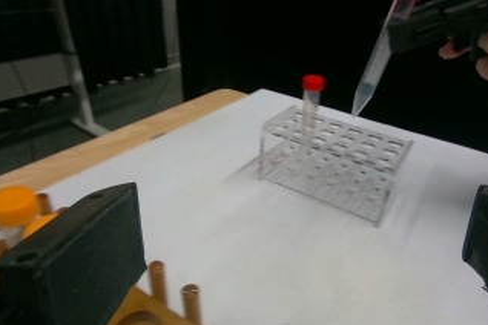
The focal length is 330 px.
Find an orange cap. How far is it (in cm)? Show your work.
Location: (9, 203)
Endpoints: (11, 187), (11, 226)
Span in the image = 226 − 187 = 39 px
Real span ≈ 2.0 cm
Distance = focal length × real span ÷ span in the image = 330 × 2.0 ÷ 39 = 16.9 cm
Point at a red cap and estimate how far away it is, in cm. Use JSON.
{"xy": [313, 80], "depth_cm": 35.5}
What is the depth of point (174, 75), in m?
2.566
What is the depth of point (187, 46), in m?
1.458
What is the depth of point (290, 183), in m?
0.412
